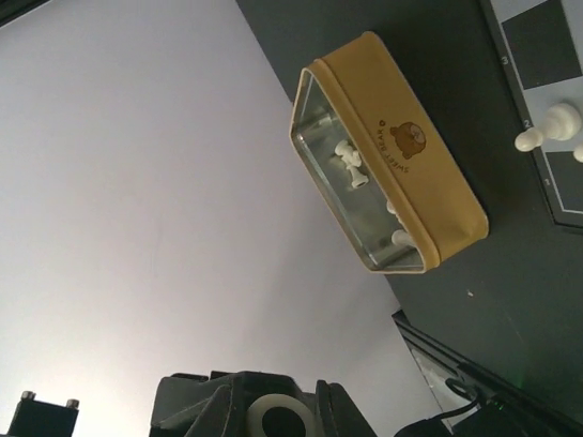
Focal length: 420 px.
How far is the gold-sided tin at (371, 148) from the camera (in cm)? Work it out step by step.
Actual size ≈ 17.6 cm
Edges: (318, 58), (440, 265)
Size in pixels = √((440 - 318)² + (265 - 58)²) = 240 px
Distance from the camera = focal length · actual size / size in pixels = 420 · 17.6 / 240 = 30.8 cm
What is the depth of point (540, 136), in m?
0.173
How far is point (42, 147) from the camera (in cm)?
65.5
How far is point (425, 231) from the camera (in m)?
0.299
